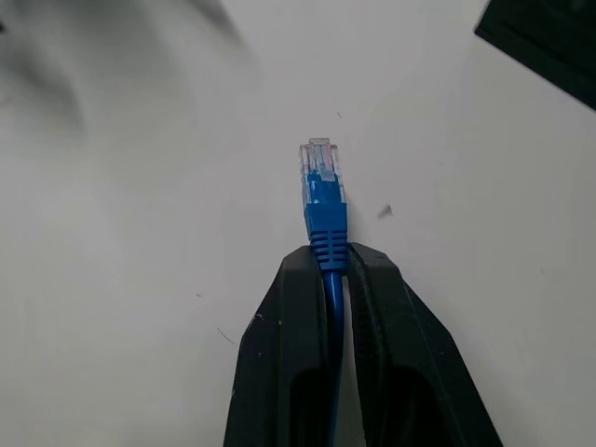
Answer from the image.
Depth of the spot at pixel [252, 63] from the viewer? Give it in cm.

16.3 cm.

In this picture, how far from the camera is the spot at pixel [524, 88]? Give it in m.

Depth: 0.170 m.

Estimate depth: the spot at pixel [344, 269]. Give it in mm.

The camera is 93 mm from the spot at pixel [344, 269].

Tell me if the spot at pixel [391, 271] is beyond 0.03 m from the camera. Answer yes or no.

yes

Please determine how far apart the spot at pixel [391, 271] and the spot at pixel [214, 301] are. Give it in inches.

About 2.2 in apart.

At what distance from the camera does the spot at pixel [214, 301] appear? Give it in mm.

That's 111 mm.

